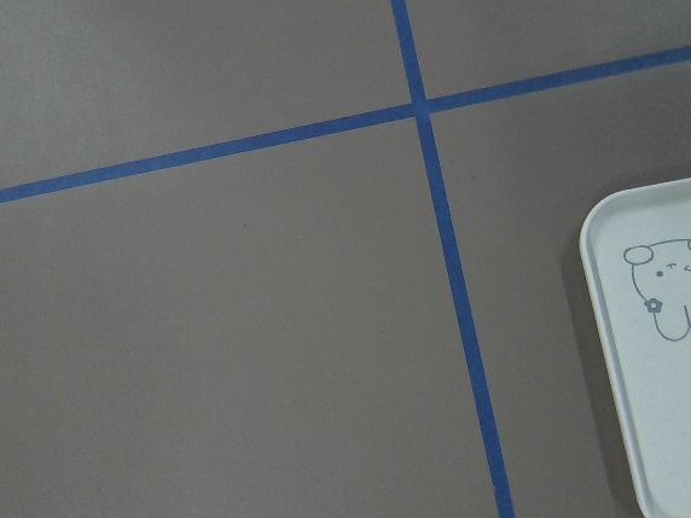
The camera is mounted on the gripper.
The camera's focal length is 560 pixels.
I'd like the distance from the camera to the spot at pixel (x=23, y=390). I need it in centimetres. About 38.2 centimeters.
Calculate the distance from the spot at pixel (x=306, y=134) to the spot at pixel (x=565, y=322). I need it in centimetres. About 21.3 centimeters.
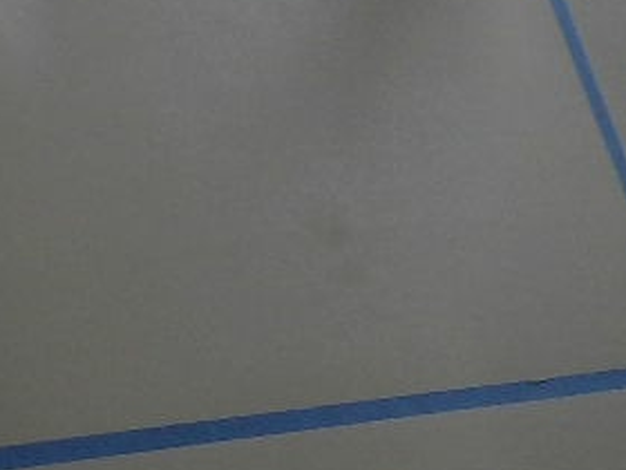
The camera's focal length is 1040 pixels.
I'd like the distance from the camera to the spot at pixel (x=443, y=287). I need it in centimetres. About 51.1 centimeters.
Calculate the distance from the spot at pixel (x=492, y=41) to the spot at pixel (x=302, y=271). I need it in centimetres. About 19.2 centimeters.
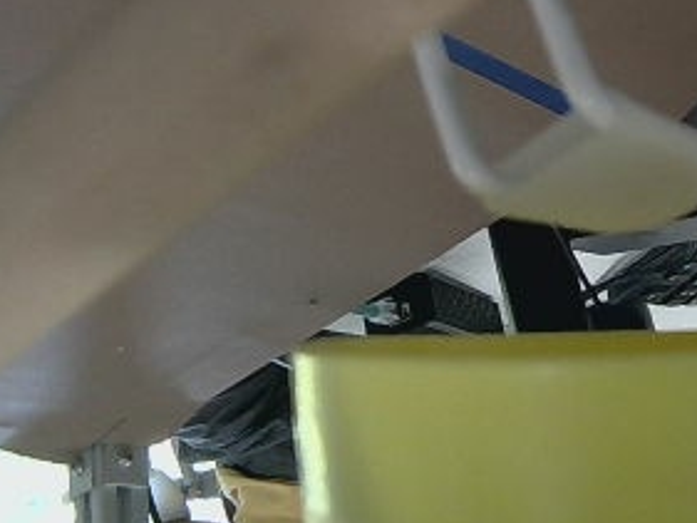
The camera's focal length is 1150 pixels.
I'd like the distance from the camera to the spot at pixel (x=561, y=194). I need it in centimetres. About 12.2 centimeters.
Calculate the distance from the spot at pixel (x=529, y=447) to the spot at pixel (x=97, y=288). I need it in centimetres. About 3.9 centimeters.
